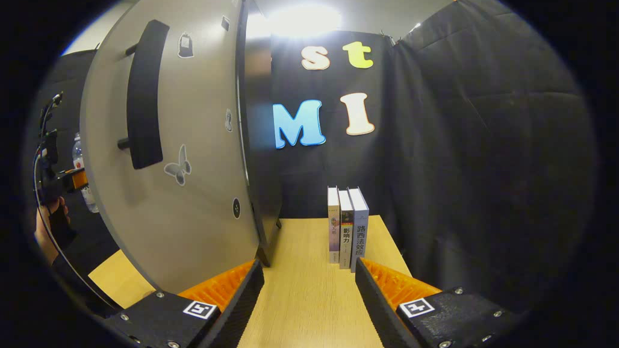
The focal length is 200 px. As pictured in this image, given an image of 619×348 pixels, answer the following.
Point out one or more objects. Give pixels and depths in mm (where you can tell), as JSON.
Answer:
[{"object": "wooden table", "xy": [295, 279], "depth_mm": 442}, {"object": "bottle", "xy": [80, 165]}]

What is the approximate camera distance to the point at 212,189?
0.258 metres

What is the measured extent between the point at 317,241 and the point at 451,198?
56.8 cm

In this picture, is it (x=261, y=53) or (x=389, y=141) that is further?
(x=389, y=141)

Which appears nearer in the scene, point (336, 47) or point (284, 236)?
point (284, 236)

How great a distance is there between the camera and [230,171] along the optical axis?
1.090 ft

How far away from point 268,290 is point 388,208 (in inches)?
30.13

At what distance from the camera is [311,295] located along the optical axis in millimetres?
384

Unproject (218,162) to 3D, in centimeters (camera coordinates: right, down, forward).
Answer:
(-14.7, -2.1, 28.5)

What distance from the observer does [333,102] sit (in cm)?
99.0

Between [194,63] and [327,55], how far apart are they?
1140mm

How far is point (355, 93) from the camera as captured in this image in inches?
38.95

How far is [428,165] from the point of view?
73.3 cm

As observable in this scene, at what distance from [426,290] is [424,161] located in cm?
82.9

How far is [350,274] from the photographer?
443 mm

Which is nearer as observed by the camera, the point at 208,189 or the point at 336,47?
the point at 208,189

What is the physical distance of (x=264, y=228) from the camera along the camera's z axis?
454mm

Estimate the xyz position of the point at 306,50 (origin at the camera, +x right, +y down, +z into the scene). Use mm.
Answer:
(-16, -939, 1036)
